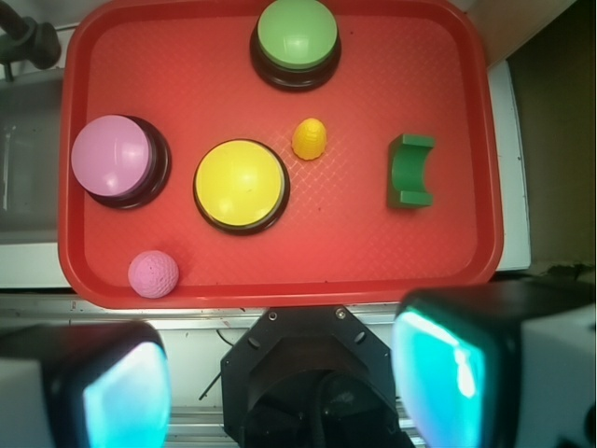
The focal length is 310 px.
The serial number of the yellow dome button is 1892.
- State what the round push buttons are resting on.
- The round push buttons are resting on a red tray.
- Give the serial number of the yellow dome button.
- The serial number of the yellow dome button is 1892.
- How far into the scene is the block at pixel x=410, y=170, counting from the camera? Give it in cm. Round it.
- 29 cm.
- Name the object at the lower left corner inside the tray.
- A pink textured ball
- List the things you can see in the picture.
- There is a red tray holding green, yellow and purple dome buttons, a small yellow egg-shaped object, a green block with a curved cutout and a pink ball, with a faucet and sink at the left and a black gripper at the bottom.
